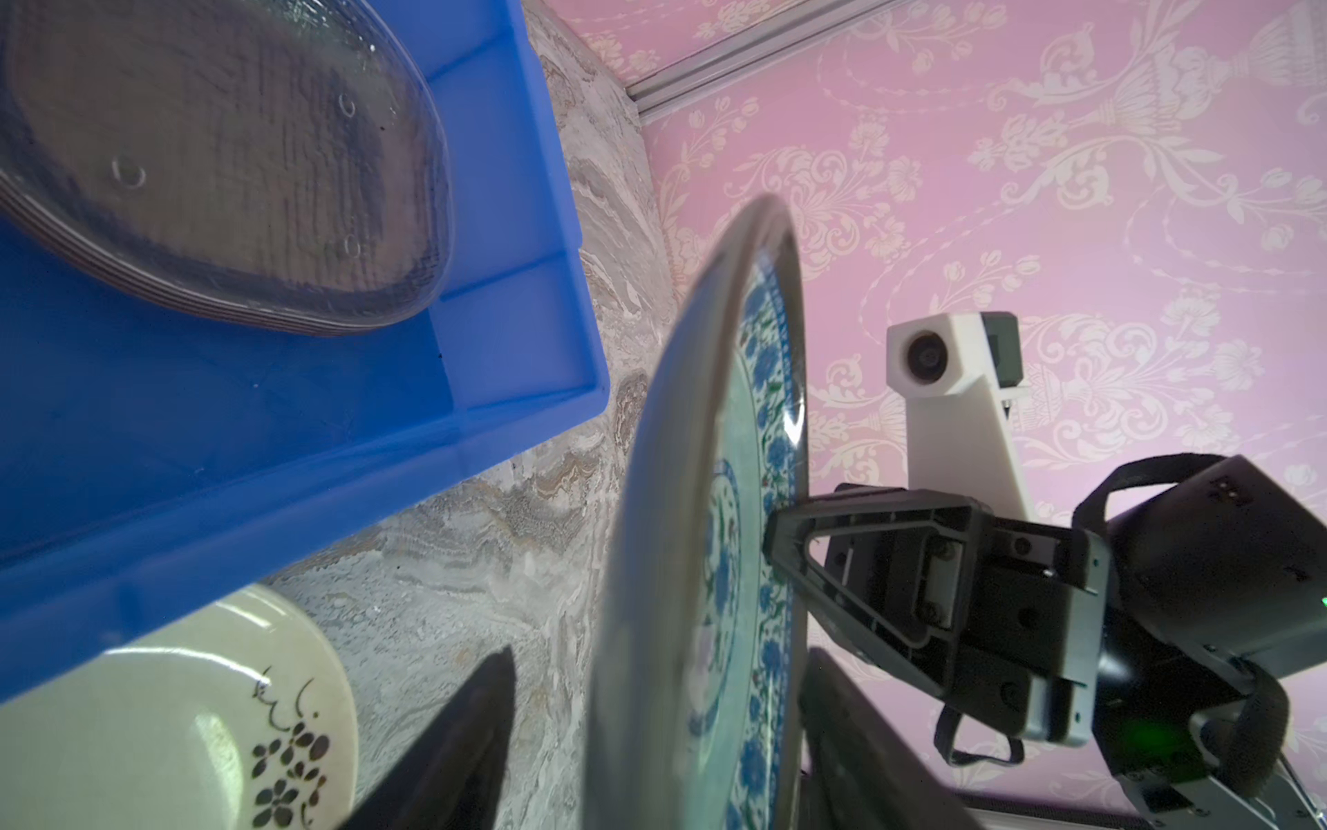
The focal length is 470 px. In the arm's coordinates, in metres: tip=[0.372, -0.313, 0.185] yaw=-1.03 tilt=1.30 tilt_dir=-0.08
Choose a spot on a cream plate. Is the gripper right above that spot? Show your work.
Cream plate: at (200, 730)
Going straight down, the gripper lands at: (221, 659)
Error right in the image ≈ 0.001 m
Error up in the image ≈ -0.019 m
Image right, in the arm's axes = (cos(yaw), sin(yaw)) = (cos(-1.03), sin(-1.03)) = (0.515, -0.857)
Image up, in the arm's axes = (-sin(yaw), cos(yaw)) = (0.857, 0.515)
Move = error right × image right + error up × image up = 0.001 × (0.515, -0.857) + (-0.019) × (0.857, 0.515) = (-0.016, -0.011) m
Goal = tip + move = (0.372, -0.313) + (-0.016, -0.011) = (0.356, -0.324) m
Distance to move = √((-0.016)² + (-0.011)²) = 0.019 m
Lined up (within 0.02 m)? 0.019 < 0.02, so yes
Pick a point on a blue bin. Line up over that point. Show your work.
Blue bin: at (204, 447)
Going straight down, the gripper lands at: (221, 659)
Error right in the image ≈ -0.027 m
Error up in the image ≈ 0.063 m
Image right, in the arm's axes = (cos(yaw), sin(yaw)) = (cos(-1.03), sin(-1.03)) = (0.515, -0.857)
Image up, in the arm's axes = (-sin(yaw), cos(yaw)) = (0.857, 0.515)
Move = error right × image right + error up × image up = -0.027 × (0.515, -0.857) + 0.063 × (0.857, 0.515) = (0.040, 0.056) m
Goal = tip + move = (0.372, -0.313) + (0.040, 0.056) = (0.412, -0.257) m
Distance to move = √(0.040² + 0.056²) = 0.069 m
Already lined up (within 0.02 m)? 0.069 ≥ 0.02, so no
